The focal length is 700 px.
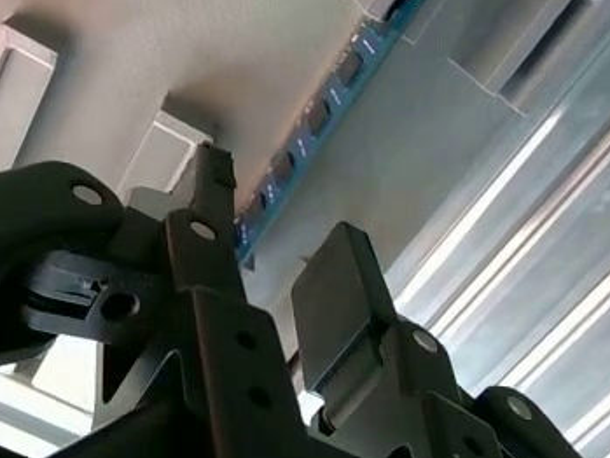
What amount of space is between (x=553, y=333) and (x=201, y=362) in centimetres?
20.0

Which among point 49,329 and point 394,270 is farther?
point 394,270

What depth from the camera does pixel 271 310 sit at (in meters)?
0.235

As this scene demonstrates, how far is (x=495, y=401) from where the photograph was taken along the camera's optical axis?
0.125 meters

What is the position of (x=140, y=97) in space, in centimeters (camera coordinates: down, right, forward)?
(-3.8, -4.7, 19.8)

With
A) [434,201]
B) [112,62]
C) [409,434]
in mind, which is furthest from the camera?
[434,201]

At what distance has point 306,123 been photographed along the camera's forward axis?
0.657ft

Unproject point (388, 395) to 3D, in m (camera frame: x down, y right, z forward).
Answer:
(0.027, 0.013, 0.113)

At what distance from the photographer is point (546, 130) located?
221 millimetres

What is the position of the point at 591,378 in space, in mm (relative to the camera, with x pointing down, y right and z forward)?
(56, 105, 266)

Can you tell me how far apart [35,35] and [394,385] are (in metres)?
0.140

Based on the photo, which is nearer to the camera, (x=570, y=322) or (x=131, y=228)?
(x=131, y=228)

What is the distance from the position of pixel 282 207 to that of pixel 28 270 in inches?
4.88

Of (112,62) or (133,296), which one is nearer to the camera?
(133,296)

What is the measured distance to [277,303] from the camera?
234 mm

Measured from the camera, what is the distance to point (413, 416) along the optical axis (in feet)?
0.339

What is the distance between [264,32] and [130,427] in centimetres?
13.9

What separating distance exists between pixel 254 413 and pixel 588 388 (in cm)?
22.2

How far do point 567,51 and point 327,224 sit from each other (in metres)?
0.082

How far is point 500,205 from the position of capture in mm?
230

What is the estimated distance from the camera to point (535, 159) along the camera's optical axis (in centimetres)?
22.5

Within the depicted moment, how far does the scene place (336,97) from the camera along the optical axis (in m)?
0.190

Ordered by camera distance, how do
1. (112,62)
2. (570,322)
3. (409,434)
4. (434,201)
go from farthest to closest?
(570,322)
(434,201)
(112,62)
(409,434)
